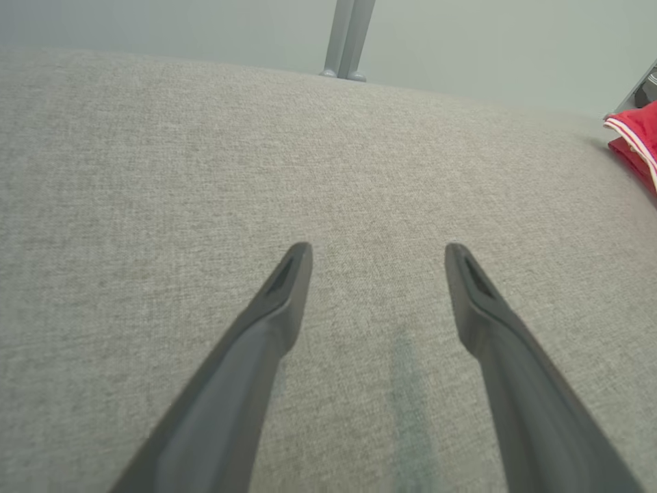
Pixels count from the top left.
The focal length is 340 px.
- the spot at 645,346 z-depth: 15 cm
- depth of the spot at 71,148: 15 cm
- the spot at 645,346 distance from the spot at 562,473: 15 cm
